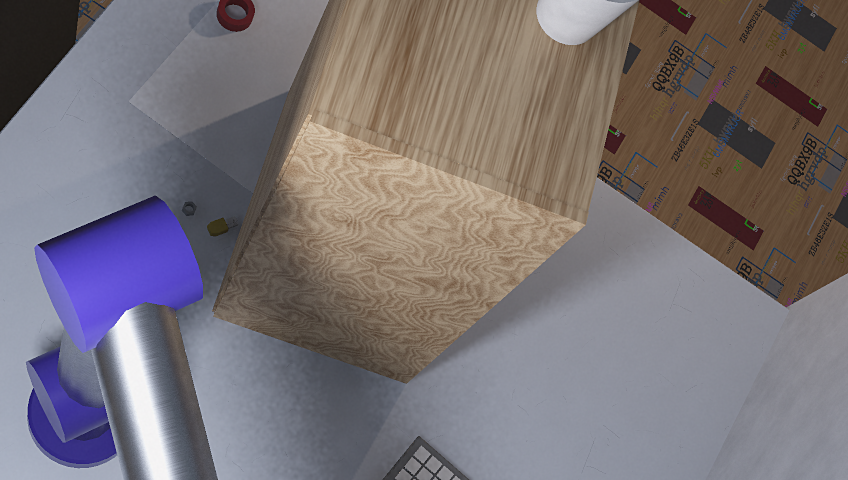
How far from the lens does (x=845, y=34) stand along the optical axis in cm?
309.9

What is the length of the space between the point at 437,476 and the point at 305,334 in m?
0.242

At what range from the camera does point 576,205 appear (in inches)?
49.47

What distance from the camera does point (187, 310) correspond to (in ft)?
5.770

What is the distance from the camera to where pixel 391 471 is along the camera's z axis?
174.9 centimetres

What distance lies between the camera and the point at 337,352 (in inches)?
69.43

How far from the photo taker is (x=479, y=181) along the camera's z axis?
4.059 ft

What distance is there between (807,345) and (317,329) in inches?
25.18

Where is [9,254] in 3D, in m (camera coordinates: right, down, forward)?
(-0.502, 0.018, 1.721)

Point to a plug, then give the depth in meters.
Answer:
(221, 226), 1.792 meters

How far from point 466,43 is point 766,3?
1949mm

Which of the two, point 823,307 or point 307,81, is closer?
point 307,81

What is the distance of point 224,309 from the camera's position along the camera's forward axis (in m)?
1.728

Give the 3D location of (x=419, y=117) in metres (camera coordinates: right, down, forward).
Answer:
(-0.004, -0.107, 1.242)

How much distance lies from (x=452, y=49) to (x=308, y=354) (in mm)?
622

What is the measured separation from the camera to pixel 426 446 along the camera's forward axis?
1.771 m

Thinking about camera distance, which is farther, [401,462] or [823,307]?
[823,307]

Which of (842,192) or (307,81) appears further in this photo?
(842,192)
